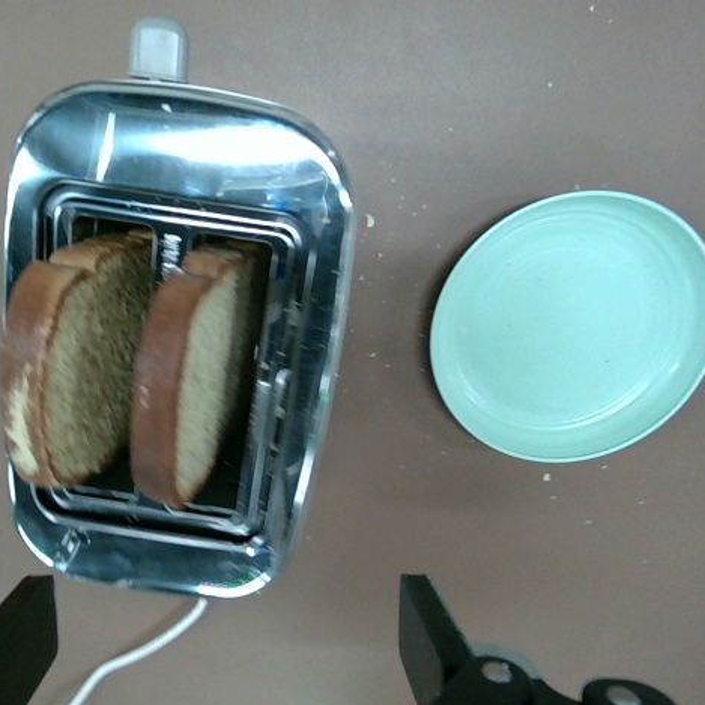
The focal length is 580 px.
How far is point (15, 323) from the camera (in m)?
0.213
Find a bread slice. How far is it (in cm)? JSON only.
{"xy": [75, 307], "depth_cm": 22.8}
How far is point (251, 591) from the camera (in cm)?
30.9
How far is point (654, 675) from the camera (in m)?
0.530
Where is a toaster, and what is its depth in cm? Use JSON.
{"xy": [152, 151], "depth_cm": 23.5}
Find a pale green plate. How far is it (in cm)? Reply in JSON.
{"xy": [577, 323], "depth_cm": 42.5}
